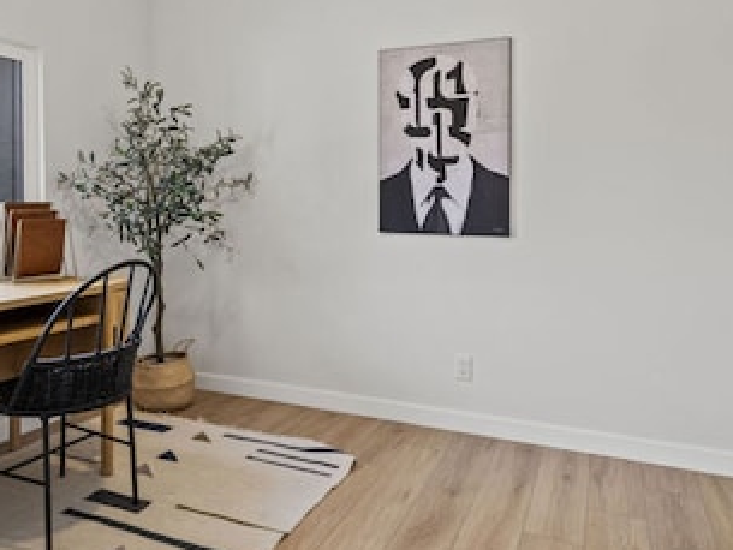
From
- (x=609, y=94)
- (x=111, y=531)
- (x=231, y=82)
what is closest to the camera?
(x=111, y=531)

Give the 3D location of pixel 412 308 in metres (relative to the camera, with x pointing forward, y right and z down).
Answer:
(3.60, 0.20, 0.15)

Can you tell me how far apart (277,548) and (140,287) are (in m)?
1.97

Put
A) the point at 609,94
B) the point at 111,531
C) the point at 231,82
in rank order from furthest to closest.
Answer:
the point at 231,82 > the point at 609,94 > the point at 111,531

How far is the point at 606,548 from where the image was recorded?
2552mm

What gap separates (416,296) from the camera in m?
3.58

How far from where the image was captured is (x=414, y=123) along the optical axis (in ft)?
11.3

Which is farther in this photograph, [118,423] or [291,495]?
[118,423]

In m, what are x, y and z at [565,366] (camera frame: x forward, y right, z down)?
(3.40, 0.86, 0.39)

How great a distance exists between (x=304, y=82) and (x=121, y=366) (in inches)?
74.7

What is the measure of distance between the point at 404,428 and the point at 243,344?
0.99 meters

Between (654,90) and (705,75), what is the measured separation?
0.18 m

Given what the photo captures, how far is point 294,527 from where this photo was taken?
2506mm

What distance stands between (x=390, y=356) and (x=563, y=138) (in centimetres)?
134

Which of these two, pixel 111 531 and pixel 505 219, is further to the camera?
pixel 505 219

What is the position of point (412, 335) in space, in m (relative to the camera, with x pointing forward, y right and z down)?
(3.62, 0.20, 0.28)

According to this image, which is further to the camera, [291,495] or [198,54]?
[198,54]

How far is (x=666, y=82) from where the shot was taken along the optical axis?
3101mm

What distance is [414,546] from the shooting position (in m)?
2.46

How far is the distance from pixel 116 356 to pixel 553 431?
203 cm

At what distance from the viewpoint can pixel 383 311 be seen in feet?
12.0

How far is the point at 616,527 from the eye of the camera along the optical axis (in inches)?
107

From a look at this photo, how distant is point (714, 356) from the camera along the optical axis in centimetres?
320
